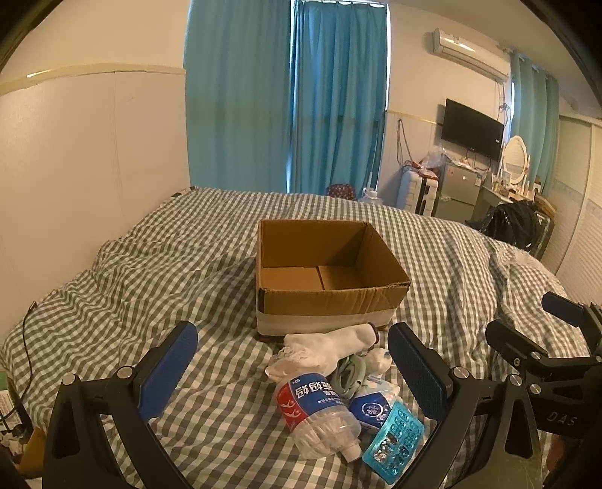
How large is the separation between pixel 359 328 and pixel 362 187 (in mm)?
2213

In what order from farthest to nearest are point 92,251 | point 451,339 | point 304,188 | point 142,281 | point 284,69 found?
1. point 304,188
2. point 284,69
3. point 92,251
4. point 142,281
5. point 451,339

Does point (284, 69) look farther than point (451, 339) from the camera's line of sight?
Yes

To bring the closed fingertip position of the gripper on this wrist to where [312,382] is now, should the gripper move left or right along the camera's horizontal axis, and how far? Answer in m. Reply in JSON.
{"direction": "right", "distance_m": 0.020}

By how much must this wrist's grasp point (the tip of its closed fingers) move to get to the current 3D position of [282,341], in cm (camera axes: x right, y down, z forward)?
(-1.4, 8.7, 19.0)

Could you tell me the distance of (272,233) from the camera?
1.376 feet

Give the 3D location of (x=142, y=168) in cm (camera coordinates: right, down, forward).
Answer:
(-44.6, -26.4, 54.8)

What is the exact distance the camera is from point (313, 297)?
274 millimetres

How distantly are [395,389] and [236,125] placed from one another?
136.7 centimetres

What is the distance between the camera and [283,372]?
0.734 feet

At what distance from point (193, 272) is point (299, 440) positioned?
1.225ft

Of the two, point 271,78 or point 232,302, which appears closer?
point 232,302

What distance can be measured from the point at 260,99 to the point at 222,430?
170.6 centimetres

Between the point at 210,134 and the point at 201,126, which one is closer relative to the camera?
the point at 201,126

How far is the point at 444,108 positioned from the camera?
150.8 centimetres

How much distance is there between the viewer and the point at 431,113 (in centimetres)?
159.3

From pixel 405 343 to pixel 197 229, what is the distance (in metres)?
0.582

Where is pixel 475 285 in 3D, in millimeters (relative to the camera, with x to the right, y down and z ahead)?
(419, 65, 404)

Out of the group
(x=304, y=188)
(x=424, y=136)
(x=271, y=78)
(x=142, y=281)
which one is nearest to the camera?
(x=142, y=281)

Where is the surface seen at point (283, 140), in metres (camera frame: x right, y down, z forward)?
(-0.086, -1.079, 1.948)

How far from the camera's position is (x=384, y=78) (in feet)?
5.195

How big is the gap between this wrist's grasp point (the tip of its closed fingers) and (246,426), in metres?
0.167

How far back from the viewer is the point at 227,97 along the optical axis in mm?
969

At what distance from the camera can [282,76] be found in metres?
1.554

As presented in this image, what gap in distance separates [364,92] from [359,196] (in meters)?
1.115

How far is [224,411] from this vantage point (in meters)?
0.212

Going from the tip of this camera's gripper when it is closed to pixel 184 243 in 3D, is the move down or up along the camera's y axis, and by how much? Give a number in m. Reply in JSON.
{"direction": "up", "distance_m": 0.068}
